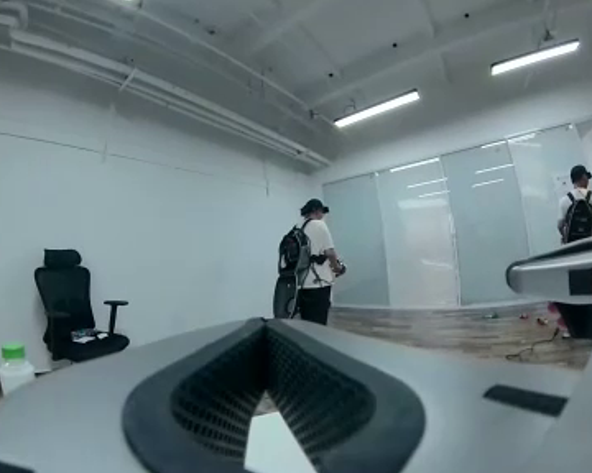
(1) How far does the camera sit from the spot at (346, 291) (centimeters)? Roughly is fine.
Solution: 474 cm.
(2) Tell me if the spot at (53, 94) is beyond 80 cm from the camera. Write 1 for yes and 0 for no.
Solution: 1
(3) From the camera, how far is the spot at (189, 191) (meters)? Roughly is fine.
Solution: 2.79 m.
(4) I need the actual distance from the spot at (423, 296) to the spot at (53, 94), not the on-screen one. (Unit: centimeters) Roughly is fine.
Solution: 553 cm.
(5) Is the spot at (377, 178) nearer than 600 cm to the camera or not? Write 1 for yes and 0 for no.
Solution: 1
